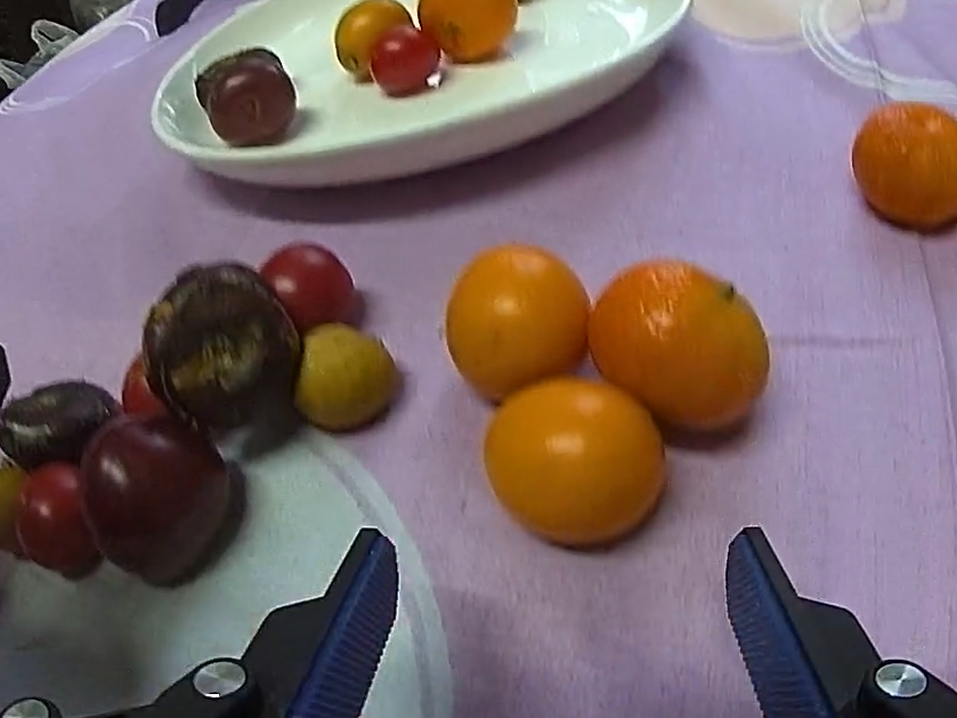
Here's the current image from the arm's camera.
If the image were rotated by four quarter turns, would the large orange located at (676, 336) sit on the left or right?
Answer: right
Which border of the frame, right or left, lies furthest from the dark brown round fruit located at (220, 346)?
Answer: right
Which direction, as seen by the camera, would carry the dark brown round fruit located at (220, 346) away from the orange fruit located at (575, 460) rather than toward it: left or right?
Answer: left
